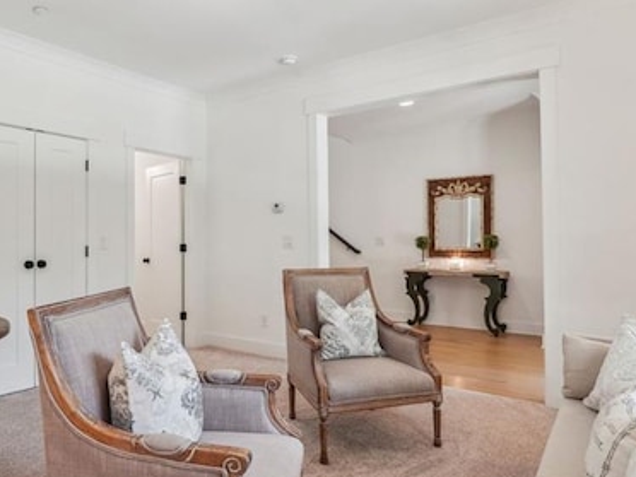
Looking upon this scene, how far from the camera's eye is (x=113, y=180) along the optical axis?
4123mm

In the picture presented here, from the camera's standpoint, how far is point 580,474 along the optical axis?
1.54 m

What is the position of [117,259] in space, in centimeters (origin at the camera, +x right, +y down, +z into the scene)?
(-181, 18, 414)

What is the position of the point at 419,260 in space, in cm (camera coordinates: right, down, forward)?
(129, 30, 677)

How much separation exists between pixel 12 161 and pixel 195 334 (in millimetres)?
2516

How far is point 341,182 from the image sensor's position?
23.9 ft

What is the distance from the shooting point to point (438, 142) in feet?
21.7

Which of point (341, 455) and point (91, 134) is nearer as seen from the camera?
point (341, 455)

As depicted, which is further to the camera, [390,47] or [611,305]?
[390,47]

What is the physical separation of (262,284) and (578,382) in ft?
9.95

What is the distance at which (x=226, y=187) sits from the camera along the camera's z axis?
5.02 metres

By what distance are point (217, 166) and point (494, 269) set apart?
3.54m

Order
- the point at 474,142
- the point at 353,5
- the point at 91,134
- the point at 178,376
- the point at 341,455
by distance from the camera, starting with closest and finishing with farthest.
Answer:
the point at 178,376, the point at 341,455, the point at 353,5, the point at 91,134, the point at 474,142

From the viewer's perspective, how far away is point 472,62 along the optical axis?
382 cm

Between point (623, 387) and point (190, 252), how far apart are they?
3.96 meters

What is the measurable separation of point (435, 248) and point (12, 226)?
4.98 meters

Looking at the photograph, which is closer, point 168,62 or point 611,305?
point 611,305

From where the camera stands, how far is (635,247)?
3383 mm

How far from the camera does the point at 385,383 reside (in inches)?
104

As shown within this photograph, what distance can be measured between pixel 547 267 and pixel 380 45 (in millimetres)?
2085

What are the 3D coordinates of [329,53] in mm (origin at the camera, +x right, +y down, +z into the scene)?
(64, -1547, 4148)

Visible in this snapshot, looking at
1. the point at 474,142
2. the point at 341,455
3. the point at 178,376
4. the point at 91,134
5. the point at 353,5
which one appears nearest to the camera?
the point at 178,376

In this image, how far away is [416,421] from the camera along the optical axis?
10.3ft
